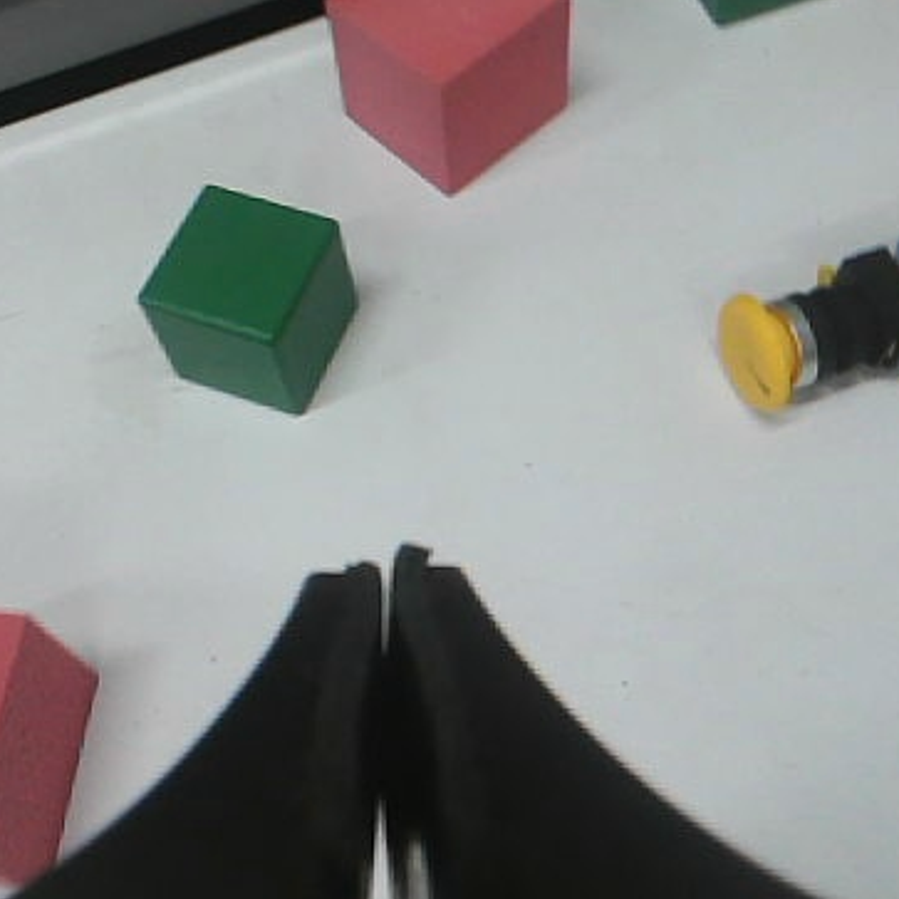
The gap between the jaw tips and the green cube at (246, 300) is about 25.6 cm.
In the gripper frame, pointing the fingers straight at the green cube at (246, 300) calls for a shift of 3.7 cm to the left and 3.5 cm down.
